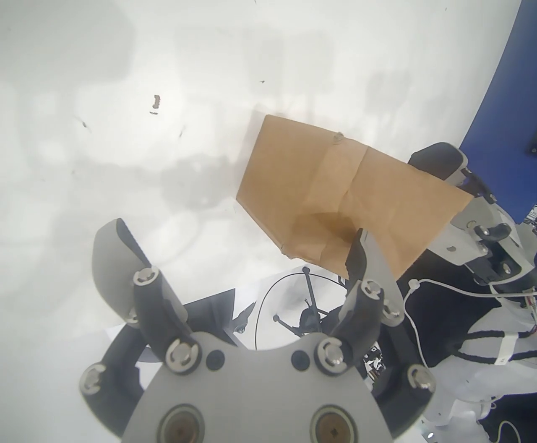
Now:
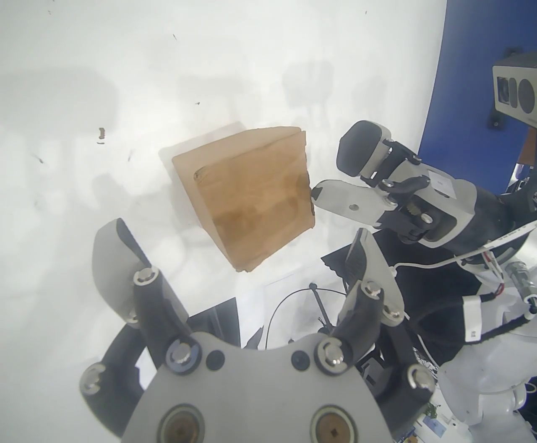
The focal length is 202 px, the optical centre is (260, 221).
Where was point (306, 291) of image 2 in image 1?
[298, 275]
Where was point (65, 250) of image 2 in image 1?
[99, 223]
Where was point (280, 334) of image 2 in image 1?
[268, 310]
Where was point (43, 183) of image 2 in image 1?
[84, 149]
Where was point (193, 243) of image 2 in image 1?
[225, 228]
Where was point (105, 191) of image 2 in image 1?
[149, 166]
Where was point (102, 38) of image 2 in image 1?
out of view
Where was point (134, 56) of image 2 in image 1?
[205, 15]
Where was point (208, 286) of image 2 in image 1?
[229, 270]
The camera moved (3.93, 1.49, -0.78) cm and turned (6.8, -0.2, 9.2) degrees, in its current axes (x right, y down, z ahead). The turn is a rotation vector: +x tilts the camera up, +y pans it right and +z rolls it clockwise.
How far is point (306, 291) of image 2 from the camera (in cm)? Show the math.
Match in image 1: (298, 275)
Lens distortion: small
Corrected for the turn = (298, 275) rotated by (-6.8, 0.2, -9.2) degrees = (311, 294)
Shift in x = 311 − 306 = 5 px, too small to triangulate
Depth ≈ 163.9 cm
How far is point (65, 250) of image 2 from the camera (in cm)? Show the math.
Match in image 1: (99, 223)
Lens distortion: too large to triangulate
Depth ≈ 15.3 cm
